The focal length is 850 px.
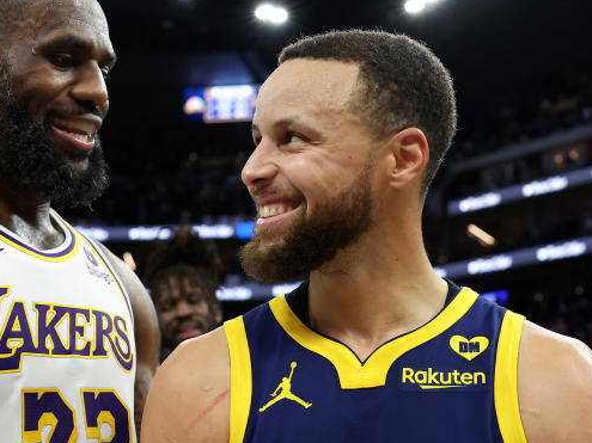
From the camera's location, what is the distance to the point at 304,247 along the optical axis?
1750 mm

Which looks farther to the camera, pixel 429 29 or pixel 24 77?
pixel 429 29

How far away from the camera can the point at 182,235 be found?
431 cm

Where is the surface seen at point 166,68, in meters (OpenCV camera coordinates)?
(-3.89, -4.60, 25.43)

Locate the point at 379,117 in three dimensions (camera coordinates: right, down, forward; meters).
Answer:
(0.17, -0.22, 1.82)

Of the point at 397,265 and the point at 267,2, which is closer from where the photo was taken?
the point at 397,265

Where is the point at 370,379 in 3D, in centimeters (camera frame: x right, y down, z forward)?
(14, 31, 165)

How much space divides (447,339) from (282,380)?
34cm

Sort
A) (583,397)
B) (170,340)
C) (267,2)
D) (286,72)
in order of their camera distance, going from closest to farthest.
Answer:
(583,397)
(286,72)
(170,340)
(267,2)

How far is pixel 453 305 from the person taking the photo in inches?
70.6

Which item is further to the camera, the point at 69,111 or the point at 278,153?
the point at 69,111

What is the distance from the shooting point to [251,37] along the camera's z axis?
2501 centimetres

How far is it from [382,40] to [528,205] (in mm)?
25695

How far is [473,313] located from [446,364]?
155 mm

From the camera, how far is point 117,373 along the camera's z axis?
78.6 inches

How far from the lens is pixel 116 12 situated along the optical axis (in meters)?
22.5

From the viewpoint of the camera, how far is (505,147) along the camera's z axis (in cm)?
2550

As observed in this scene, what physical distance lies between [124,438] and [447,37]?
929 inches

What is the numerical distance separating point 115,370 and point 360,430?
683mm

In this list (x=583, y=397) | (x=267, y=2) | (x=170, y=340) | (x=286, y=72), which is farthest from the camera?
(x=267, y=2)

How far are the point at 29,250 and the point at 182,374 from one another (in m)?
0.54

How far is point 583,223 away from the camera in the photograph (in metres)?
24.0

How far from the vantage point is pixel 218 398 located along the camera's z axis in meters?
1.68
